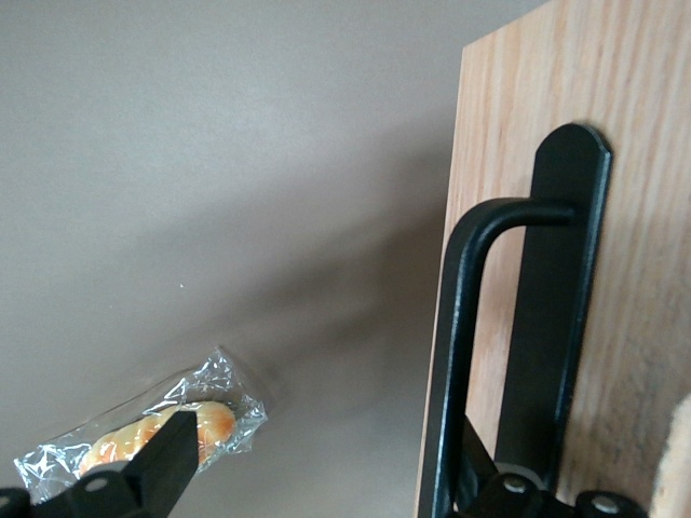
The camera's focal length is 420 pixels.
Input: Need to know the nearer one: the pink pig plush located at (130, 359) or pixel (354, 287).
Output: This image doesn't seem to have a pink pig plush in it.
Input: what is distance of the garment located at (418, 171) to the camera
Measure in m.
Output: I don't see any garment in this image.
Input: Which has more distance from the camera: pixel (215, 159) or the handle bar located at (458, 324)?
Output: It's pixel (215, 159).
